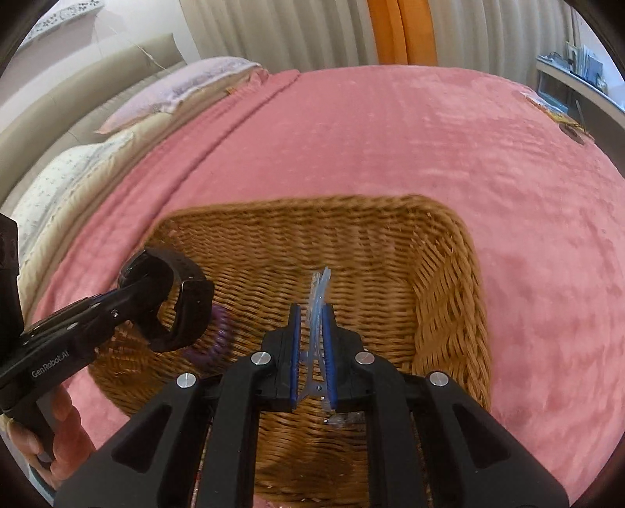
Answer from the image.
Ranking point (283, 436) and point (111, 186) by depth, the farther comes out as point (111, 186).
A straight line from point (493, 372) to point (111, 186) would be 0.723 m long.
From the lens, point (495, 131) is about 0.300 m away.
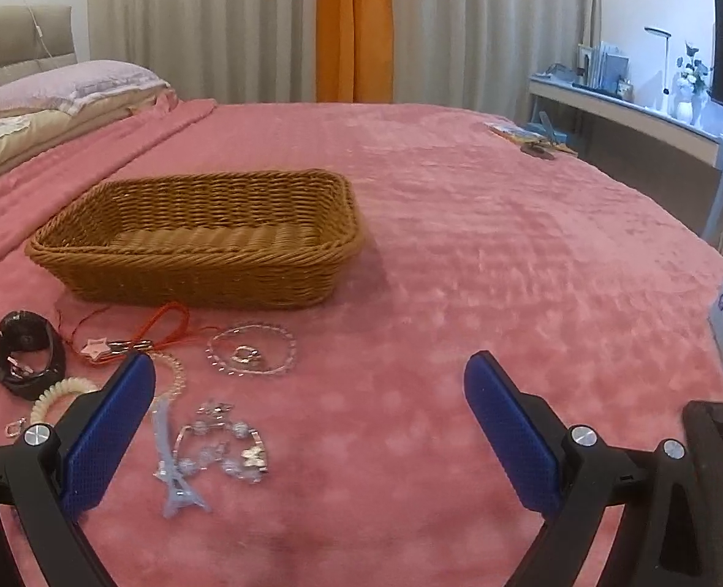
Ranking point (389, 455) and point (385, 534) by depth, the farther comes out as point (389, 455).
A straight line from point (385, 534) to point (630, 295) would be 0.337 m long.
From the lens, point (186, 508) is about 0.149 m away.
